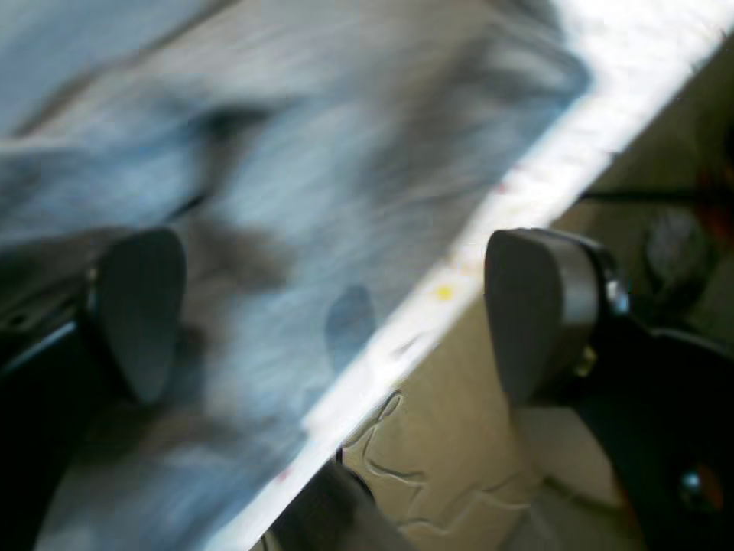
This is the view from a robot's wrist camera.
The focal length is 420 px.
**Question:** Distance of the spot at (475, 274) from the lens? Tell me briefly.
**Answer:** The distance between the lens and the spot at (475, 274) is 24.6cm.

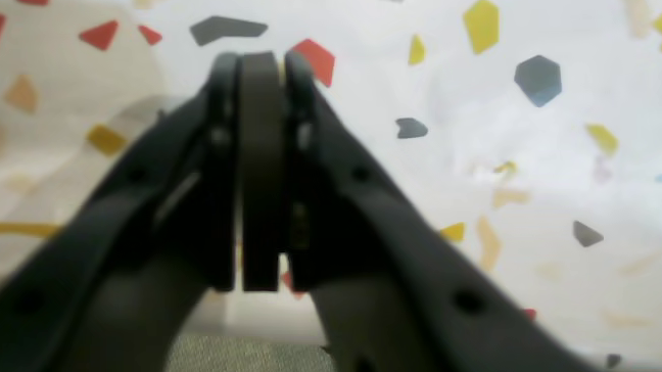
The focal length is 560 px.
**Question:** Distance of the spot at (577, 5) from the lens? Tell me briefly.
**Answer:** The distance between the lens and the spot at (577, 5) is 16.3cm.

